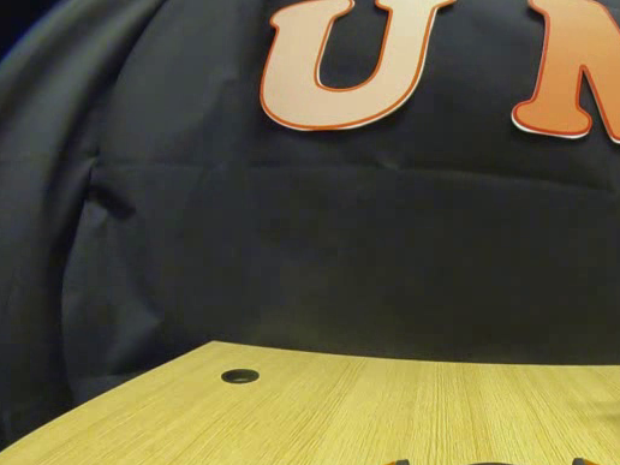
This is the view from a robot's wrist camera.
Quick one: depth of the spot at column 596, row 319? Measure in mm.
472
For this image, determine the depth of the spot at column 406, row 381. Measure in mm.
499
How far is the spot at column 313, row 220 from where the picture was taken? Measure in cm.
62.2
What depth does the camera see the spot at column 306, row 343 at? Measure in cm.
64.7
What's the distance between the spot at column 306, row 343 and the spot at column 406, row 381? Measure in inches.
8.1
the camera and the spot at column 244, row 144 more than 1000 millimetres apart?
No
